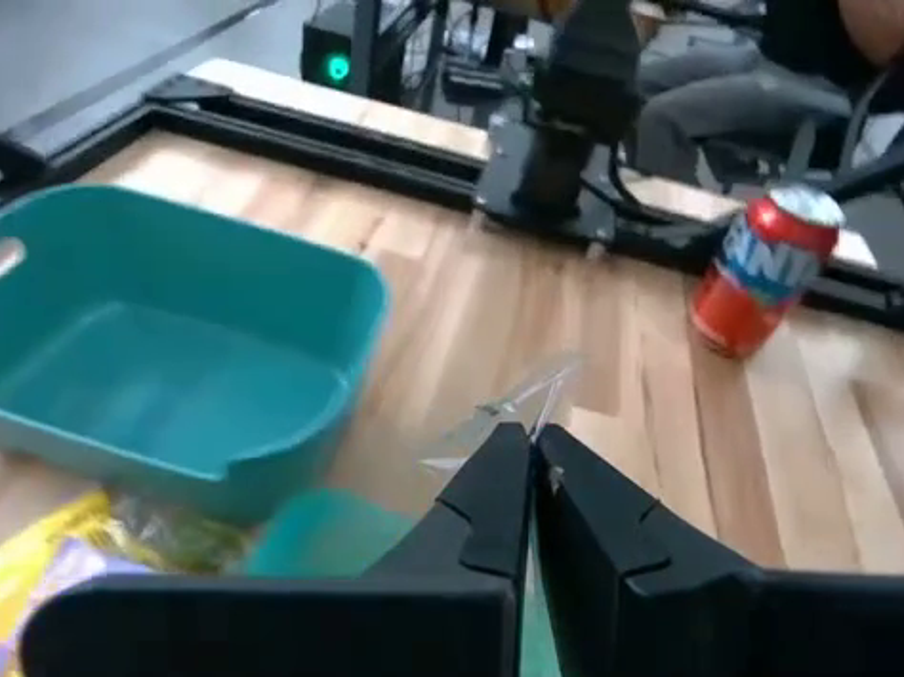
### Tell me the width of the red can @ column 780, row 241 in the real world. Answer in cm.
Measured across, the red can @ column 780, row 241 comes to 6.5 cm.

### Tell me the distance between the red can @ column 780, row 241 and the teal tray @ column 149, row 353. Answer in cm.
The real-world distance between the red can @ column 780, row 241 and the teal tray @ column 149, row 353 is approximately 40.6 cm.

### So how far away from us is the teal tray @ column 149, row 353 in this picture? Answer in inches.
The depth of the teal tray @ column 149, row 353 is 14.3 in.

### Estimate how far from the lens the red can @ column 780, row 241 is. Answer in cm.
The depth of the red can @ column 780, row 241 is 41.0 cm.

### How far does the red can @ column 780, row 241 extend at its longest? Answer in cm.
The estimated length of the red can @ column 780, row 241 is 12.7 cm.

